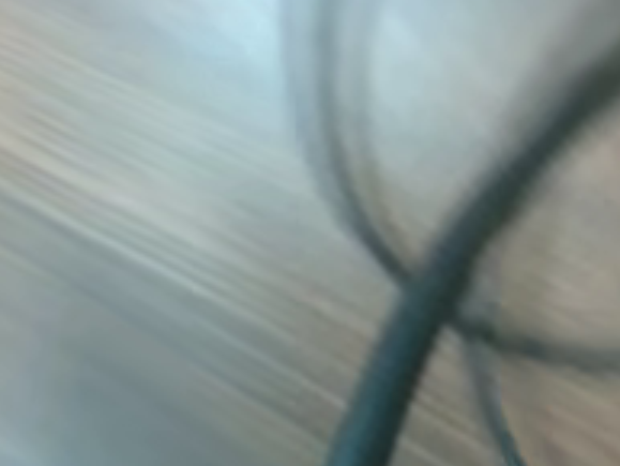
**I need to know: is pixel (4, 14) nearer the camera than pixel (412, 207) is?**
no

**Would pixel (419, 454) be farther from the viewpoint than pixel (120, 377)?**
no

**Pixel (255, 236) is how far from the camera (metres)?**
roughly 0.249 meters

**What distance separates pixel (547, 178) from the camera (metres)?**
roughly 0.217 meters

